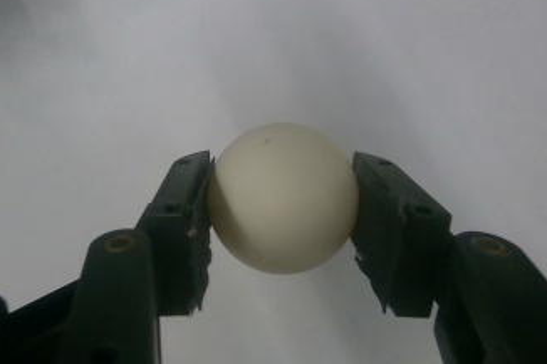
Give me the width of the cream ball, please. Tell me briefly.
Around 3.2 cm across.

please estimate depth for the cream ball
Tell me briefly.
That's 7.3 cm.

